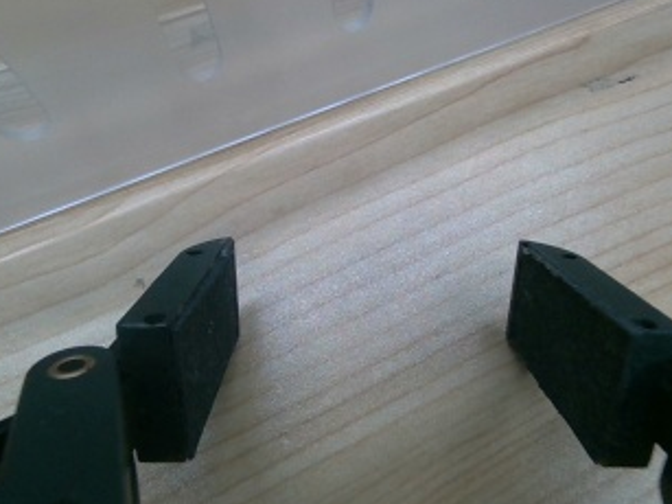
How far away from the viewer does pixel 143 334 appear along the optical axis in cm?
7.5

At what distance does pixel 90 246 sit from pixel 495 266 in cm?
13.9

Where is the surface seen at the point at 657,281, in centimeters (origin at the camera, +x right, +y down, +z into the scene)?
(10.7, 1.0, 15.9)

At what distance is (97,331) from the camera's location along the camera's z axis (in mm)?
149

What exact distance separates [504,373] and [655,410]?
0.219 feet

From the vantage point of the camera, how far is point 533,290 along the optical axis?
4.44 inches

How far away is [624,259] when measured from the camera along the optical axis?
0.535 ft

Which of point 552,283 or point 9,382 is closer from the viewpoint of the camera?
point 552,283

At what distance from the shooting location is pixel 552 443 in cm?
13.7

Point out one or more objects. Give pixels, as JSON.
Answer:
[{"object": "clear plastic rack", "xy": [193, 84]}]

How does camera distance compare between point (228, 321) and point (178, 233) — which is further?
point (178, 233)

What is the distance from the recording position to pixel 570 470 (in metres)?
0.134

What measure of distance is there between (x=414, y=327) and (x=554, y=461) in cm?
5.4

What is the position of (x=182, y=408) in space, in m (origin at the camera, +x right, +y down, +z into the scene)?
(-0.026, 0.026, 0.079)

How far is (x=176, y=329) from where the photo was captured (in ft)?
0.250

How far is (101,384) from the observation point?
6.8 cm

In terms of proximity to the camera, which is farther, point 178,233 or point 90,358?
point 178,233

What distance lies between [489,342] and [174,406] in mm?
104
